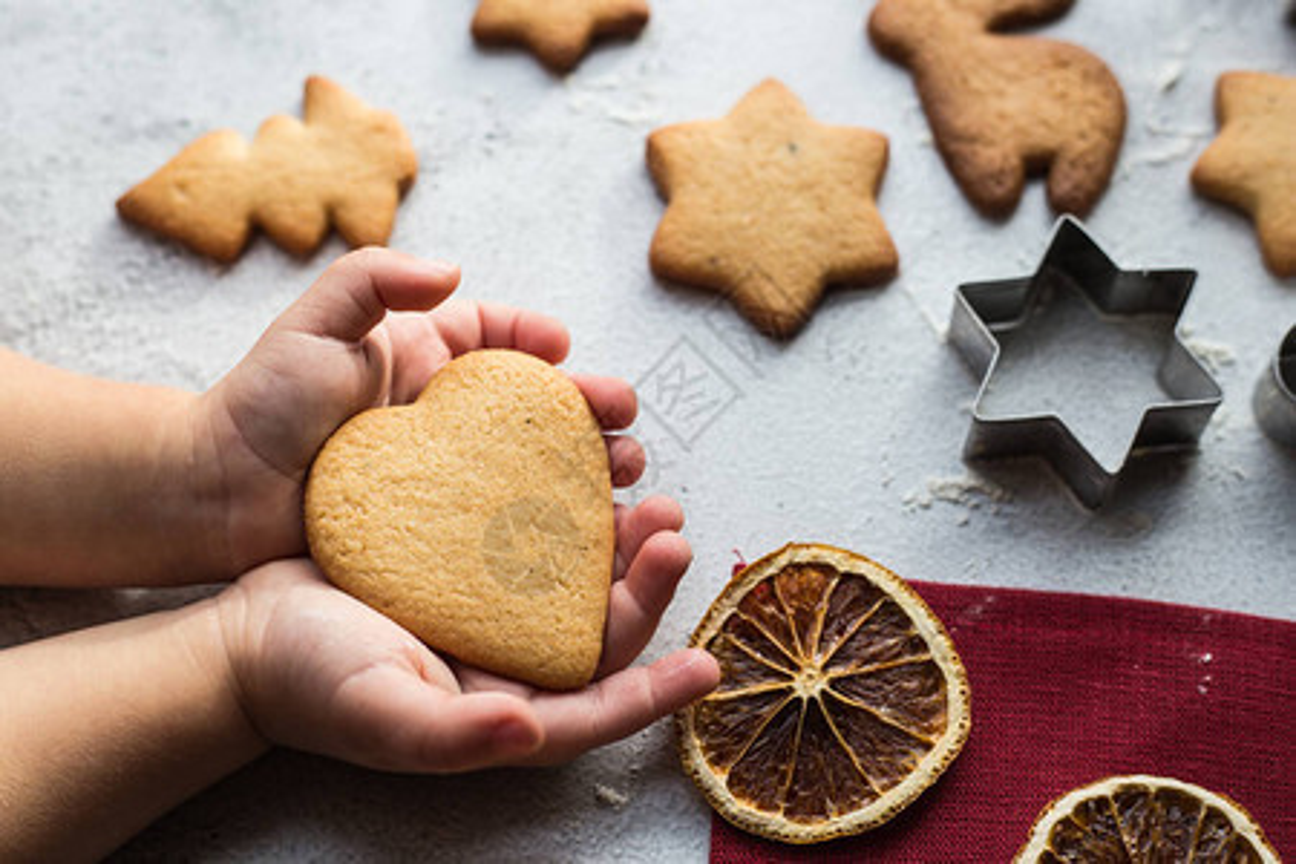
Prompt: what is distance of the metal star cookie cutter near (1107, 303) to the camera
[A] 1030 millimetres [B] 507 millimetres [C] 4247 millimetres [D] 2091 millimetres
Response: B

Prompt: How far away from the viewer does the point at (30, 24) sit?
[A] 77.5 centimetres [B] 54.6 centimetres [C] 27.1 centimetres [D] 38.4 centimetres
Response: B

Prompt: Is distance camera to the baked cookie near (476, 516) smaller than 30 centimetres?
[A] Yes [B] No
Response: B

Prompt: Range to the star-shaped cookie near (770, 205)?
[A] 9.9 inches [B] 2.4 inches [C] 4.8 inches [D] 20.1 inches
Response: D

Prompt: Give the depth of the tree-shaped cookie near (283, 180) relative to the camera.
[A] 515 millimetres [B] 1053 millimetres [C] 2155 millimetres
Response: A

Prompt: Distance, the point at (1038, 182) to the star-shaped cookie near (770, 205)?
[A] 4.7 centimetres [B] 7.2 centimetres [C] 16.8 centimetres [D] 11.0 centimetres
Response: B

